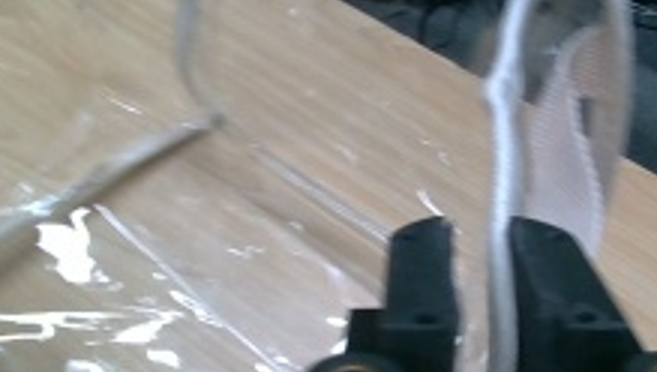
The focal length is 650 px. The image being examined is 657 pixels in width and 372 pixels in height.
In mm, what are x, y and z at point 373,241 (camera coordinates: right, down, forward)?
(25, 30, 356)

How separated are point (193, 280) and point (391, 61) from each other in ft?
0.72

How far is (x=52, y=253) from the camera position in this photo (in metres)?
0.34

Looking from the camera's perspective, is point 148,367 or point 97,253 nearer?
point 148,367

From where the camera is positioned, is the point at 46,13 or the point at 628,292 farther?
the point at 46,13

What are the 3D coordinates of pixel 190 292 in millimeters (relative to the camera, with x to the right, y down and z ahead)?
(-66, 52, 328)

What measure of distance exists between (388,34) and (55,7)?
0.755 feet

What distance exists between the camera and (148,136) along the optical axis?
1.309 feet

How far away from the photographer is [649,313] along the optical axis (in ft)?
1.12

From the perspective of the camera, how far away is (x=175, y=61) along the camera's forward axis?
1.484 feet

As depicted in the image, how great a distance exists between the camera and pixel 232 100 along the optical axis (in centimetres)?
42.6

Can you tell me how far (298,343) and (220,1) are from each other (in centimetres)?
28.7

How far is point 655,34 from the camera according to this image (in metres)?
1.74

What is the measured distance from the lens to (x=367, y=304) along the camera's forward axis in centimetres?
32.8

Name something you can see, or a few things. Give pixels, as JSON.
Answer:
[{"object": "clear bag", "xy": [541, 124]}]

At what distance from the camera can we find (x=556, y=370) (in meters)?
0.07

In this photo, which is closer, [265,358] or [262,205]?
[265,358]

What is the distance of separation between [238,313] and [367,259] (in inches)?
2.85
